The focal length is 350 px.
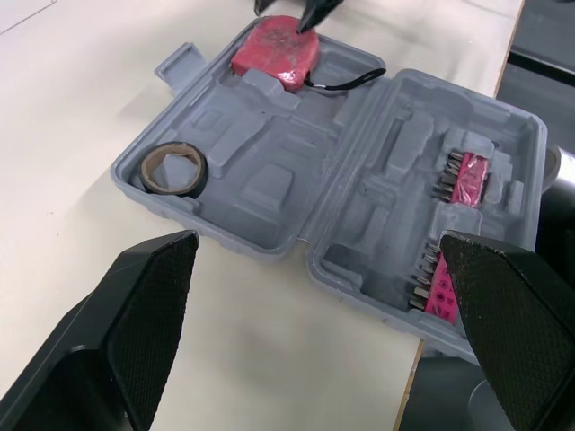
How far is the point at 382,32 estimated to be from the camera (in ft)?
1.145

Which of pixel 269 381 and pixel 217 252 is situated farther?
pixel 217 252

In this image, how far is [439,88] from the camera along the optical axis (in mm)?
275

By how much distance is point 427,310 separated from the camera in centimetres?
18.4

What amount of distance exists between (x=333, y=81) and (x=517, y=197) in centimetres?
16.6

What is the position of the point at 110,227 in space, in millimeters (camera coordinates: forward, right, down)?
(211, -108, 8)

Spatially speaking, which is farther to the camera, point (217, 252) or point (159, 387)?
point (217, 252)

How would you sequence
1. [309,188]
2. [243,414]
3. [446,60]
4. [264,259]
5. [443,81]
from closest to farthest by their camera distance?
[243,414] < [264,259] < [309,188] < [443,81] < [446,60]

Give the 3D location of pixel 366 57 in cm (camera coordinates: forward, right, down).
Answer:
(28.8, 6.3, -13.0)

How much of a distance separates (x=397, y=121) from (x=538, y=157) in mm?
102

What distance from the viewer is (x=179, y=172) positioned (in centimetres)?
22.4

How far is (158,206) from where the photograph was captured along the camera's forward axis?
204 millimetres

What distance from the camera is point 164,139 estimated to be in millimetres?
237

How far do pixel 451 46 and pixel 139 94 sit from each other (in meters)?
0.297

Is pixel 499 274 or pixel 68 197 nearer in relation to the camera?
pixel 499 274

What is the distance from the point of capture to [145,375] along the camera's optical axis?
2.60 inches

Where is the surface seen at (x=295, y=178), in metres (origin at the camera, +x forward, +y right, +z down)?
(0.233, 0.004, -0.024)

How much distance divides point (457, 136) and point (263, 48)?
163 millimetres

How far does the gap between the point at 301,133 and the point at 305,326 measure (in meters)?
0.137

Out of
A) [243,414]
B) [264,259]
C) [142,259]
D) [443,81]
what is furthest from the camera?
[443,81]

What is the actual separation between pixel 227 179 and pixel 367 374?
14.1cm

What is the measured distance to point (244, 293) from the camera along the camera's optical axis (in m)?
0.195

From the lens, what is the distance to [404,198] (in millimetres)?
230
